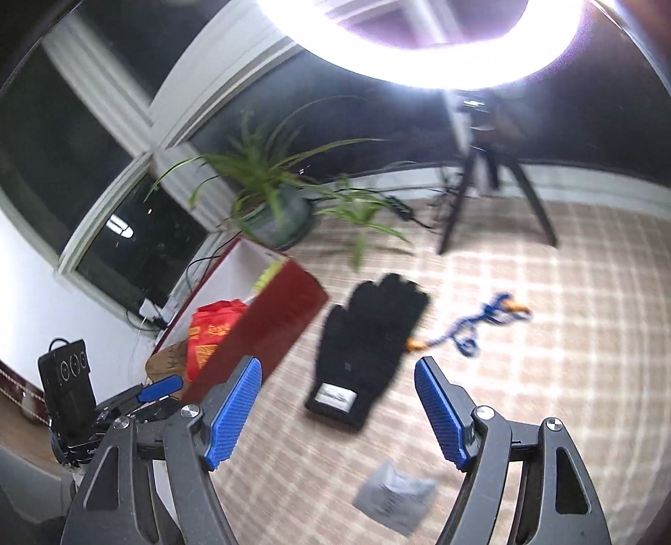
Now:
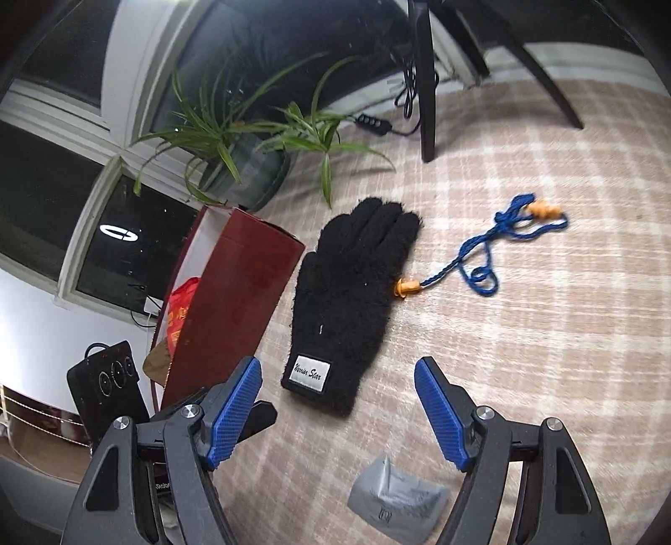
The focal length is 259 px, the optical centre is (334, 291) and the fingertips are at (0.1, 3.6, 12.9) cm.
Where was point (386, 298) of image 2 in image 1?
[397, 350]
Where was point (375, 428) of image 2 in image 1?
[382, 442]
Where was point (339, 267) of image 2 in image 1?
[363, 322]
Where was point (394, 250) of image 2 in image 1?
[407, 317]
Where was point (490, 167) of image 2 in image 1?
[484, 269]
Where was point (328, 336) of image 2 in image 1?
[349, 371]
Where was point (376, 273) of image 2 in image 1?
[392, 331]
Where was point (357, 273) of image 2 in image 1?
[377, 329]
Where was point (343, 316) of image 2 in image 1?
[362, 358]
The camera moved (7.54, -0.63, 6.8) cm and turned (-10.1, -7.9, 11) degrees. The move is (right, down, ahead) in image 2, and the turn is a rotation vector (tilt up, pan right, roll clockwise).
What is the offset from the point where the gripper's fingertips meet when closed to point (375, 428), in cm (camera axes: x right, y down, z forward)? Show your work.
In image 1: (382, 442)
Lens distortion: too large to triangulate
Depth ≈ 17.7 cm
Right of the camera ≈ 3.1 cm
Down from the camera ≈ 10.5 cm
From the fingertips = (right, down, depth) - fingertips = (3.1, 10.5, 17.7) - (0.1, 3.6, 12.9) = (3.0, 6.9, 4.8) cm
If I closed now, would that point be between the fingertips? no
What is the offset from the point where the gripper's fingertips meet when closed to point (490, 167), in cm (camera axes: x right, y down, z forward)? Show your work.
In image 1: (484, 269)
Lens distortion: too large to triangulate
Depth ≈ 17.1 cm
Right of the camera ≈ 13.2 cm
Down from the camera ≈ -10.5 cm
From the fingertips = (right, down, depth) - fingertips = (13.2, -10.5, 17.1) - (0.1, 3.6, 12.9) = (13.1, -14.1, 4.2) cm
If I closed now, would that point be between the fingertips? no
